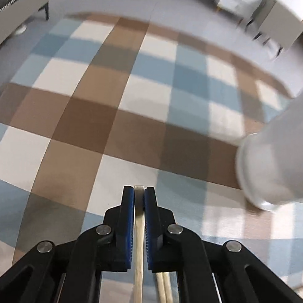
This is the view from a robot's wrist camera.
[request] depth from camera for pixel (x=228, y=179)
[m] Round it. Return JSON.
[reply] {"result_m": 0.24}
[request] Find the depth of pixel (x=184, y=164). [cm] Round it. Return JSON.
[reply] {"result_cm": 23}
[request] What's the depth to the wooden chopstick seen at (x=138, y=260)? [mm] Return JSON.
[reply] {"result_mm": 125}
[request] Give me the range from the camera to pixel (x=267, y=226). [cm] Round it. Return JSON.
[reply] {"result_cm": 23}
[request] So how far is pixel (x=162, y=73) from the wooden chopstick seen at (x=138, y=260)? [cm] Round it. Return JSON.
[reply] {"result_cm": 26}
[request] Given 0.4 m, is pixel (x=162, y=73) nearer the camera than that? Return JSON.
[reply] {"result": true}
